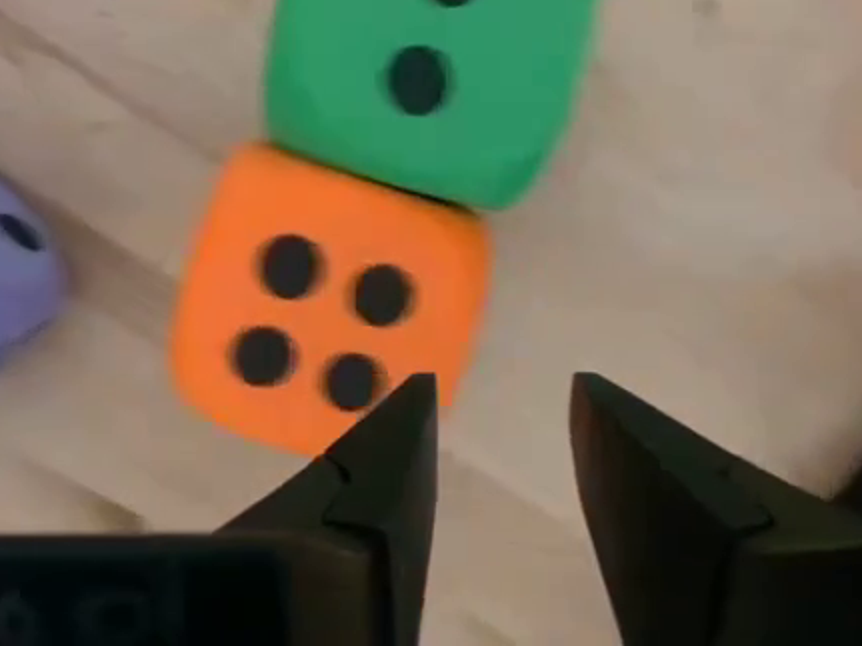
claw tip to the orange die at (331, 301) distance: 6.8 cm
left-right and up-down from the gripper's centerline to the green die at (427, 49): left 1.4 cm, up 5.6 cm
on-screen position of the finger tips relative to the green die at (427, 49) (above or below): below
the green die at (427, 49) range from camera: 15.1 cm
